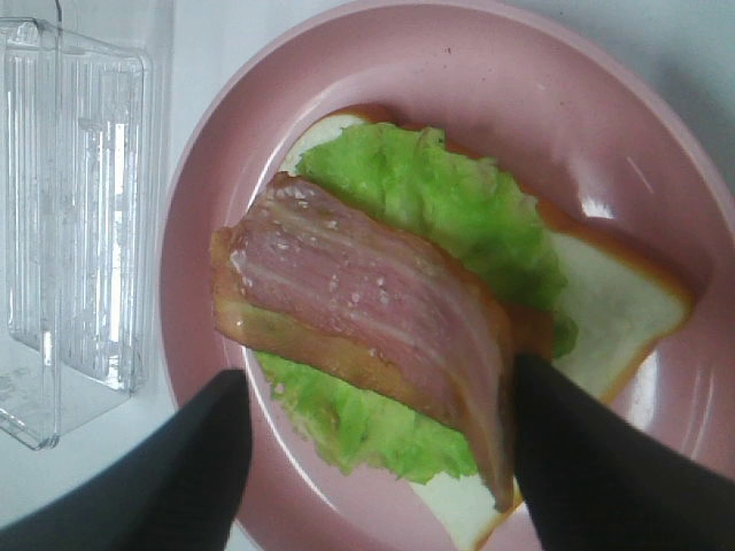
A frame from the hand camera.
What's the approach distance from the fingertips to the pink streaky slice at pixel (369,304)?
About 6.0 centimeters

